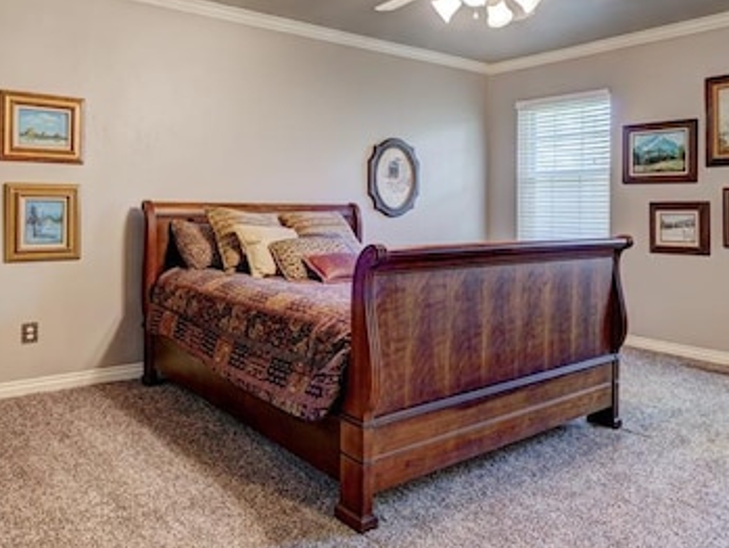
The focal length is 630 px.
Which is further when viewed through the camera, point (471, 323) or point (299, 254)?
point (299, 254)

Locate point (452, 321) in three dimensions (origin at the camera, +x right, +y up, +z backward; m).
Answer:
(0.36, -0.18, -2.55)

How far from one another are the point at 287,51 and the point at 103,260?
2.06 m

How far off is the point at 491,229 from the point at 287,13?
296 cm

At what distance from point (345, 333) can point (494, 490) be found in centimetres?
91

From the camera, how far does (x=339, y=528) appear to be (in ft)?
7.57

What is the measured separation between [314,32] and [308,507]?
12.0 ft

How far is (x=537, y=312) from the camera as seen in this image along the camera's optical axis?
2913 millimetres

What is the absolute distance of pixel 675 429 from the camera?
325 centimetres

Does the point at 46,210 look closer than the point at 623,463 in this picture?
No

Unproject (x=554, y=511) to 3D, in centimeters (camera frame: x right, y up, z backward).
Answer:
(72, -89, -243)

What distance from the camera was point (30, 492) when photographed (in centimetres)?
258

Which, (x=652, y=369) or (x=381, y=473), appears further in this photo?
(x=652, y=369)

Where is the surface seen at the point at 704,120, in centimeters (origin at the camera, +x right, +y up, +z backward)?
(254, 115, -453)

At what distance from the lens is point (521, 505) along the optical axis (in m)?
2.48

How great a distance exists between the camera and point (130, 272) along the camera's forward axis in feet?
13.8

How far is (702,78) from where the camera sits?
453cm

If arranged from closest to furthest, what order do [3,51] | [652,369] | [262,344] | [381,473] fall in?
[381,473] → [262,344] → [3,51] → [652,369]

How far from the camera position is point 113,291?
4145 millimetres

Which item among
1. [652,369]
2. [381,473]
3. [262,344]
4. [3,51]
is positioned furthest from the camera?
[652,369]

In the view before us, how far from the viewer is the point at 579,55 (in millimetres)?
5282

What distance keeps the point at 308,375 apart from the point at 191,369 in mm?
1428

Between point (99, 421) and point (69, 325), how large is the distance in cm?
87
